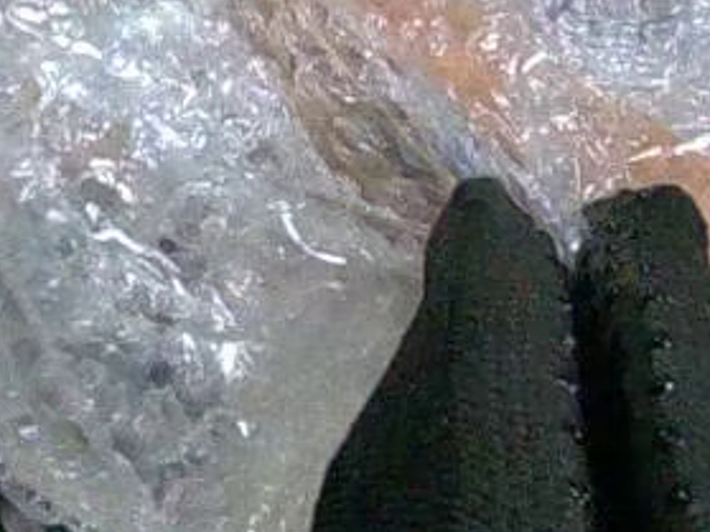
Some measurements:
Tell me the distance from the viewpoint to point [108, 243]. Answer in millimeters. about 120 mm
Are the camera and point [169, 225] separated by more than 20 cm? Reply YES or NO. NO
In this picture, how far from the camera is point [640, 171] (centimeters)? about 11.2 cm
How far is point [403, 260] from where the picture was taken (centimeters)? about 11.3 cm
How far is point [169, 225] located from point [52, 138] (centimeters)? about 1.6 cm
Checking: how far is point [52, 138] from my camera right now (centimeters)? about 11.9 cm
